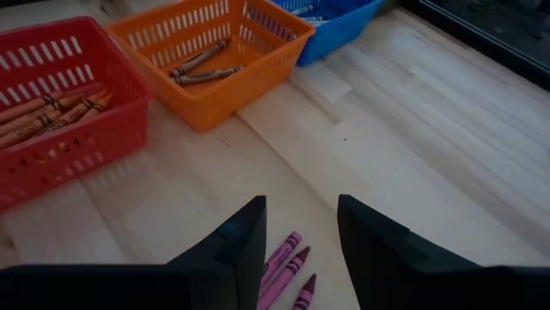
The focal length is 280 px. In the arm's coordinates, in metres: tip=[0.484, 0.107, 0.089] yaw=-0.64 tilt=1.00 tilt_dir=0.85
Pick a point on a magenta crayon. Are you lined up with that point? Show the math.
Magenta crayon: pixel (271, 293)
Where the gripper would land, going straight down: (276, 268)
Gap right in the image ≈ -0.002 m
Gap up in the image ≈ -0.015 m
Image right, in the arm's axes = (cos(yaw), sin(yaw)) = (cos(-0.64), sin(-0.64)) = (0.802, -0.597)
Image up, in the arm's axes = (-sin(yaw), cos(yaw)) = (0.597, 0.802)
Move = gap right × image right + gap up × image up = -0.002 × (0.802, -0.597) + (-0.015) × (0.597, 0.802) = (-0.011, -0.011) m
Goal = tip + move = (0.484, 0.107) + (-0.011, -0.011) = (0.473, 0.096) m
Length of the move = √((-0.011)² + (-0.011)²) = 0.016 m
Lined up (within 0.02 m)? 0.016 < 0.02, so yes
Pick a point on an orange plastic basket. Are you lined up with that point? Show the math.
Orange plastic basket: pixel (167, 34)
Where the gripper would land, going straight down: (276, 268)
Gap right in the image ≈ -0.110 m
Gap up in the image ≈ 0.198 m
Image right, in the arm's axes = (cos(yaw), sin(yaw)) = (cos(-0.64), sin(-0.64)) = (0.802, -0.597)
Image up, in the arm's axes = (-sin(yaw), cos(yaw)) = (0.597, 0.802)
Move = gap right × image right + gap up × image up = -0.110 × (0.802, -0.597) + 0.198 × (0.597, 0.802) = (0.030, 0.224) m
Goal = tip + move = (0.484, 0.107) + (0.030, 0.224) = (0.514, 0.331) m
Length of the move = √(0.030² + 0.224²) = 0.226 m
Lined up (within 0.02 m)? 0.226 ≥ 0.02, so no
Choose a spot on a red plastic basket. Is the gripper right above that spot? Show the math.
Red plastic basket: pixel (62, 56)
Where the gripper would land, going straight down: (276, 268)
Gap right in the image ≈ -0.182 m
Gap up in the image ≈ 0.149 m
Image right, in the arm's axes = (cos(yaw), sin(yaw)) = (cos(-0.64), sin(-0.64)) = (0.802, -0.597)
Image up, in the arm's axes = (-sin(yaw), cos(yaw)) = (0.597, 0.802)
Move = gap right × image right + gap up × image up = -0.182 × (0.802, -0.597) + 0.149 × (0.597, 0.802) = (-0.057, 0.228) m
Goal = tip + move = (0.484, 0.107) + (-0.057, 0.228) = (0.427, 0.335) m
Length of the move = √((-0.057)² + 0.228²) = 0.235 m
Lined up (within 0.02 m)? 0.235 ≥ 0.02, so no
